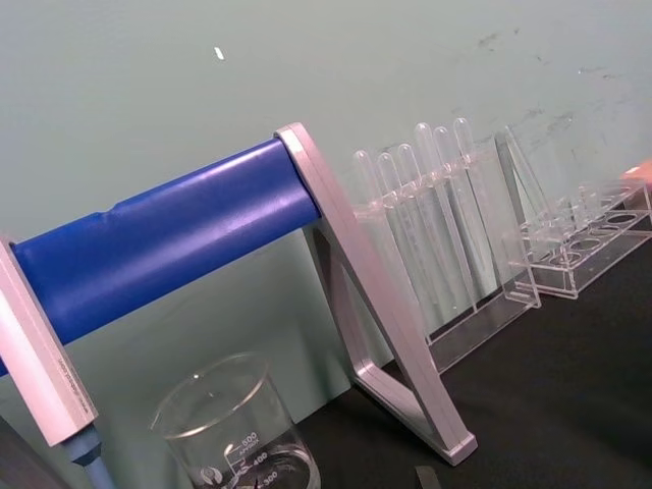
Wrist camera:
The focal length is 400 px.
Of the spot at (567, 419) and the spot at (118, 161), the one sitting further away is the spot at (118, 161).
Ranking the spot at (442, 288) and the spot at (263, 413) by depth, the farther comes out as the spot at (442, 288).
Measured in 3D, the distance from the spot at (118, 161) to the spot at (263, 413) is 0.26 m.
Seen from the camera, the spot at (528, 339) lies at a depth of 0.42 m.
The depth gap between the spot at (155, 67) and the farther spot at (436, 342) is 0.06 m.
